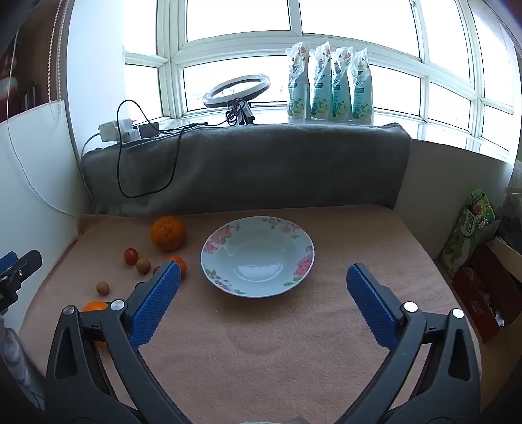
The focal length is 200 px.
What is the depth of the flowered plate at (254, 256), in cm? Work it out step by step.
Actual size ≈ 17.6 cm
Edge pixels: (200, 257), (314, 257)
Size in pixels = 314 - 200 = 114 px
Depth = focal length · actual size / size in pixels = 200 · 17.6 / 114 = 30.9 cm
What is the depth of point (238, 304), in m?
0.255
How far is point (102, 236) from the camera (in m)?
0.388
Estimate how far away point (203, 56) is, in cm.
83.0
